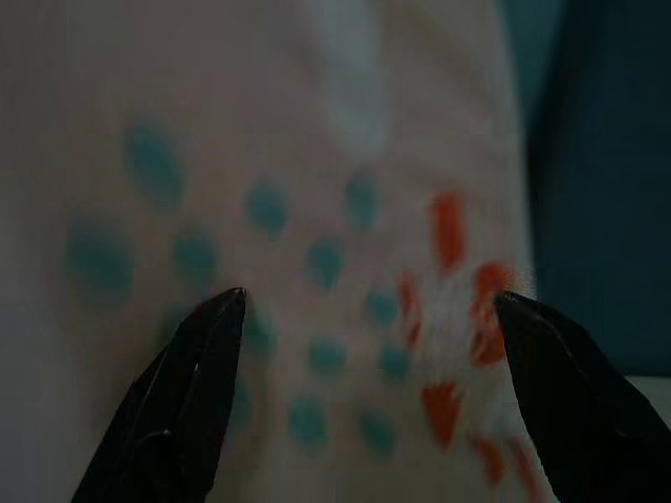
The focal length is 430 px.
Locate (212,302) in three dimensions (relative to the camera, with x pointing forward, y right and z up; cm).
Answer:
(9.9, -2.9, -1.3)

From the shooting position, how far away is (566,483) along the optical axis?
0.266 feet

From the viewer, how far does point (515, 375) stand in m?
0.104

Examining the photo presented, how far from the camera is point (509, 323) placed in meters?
0.105

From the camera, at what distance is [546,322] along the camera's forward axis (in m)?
0.088

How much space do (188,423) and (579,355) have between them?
0.072m

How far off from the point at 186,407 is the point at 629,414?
7.3cm

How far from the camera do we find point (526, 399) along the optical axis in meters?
0.097

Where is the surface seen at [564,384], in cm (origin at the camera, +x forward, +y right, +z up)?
(8.0, 4.3, -2.6)

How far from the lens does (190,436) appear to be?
0.241ft

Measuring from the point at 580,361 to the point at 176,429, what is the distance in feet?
0.236

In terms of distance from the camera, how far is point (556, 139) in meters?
0.358

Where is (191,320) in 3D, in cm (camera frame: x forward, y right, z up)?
(9.1, -3.1, -1.6)

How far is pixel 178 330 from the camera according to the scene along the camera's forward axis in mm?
87

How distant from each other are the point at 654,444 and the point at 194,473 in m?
0.076

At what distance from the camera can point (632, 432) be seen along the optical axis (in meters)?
0.065

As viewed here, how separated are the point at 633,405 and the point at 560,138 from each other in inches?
13.16
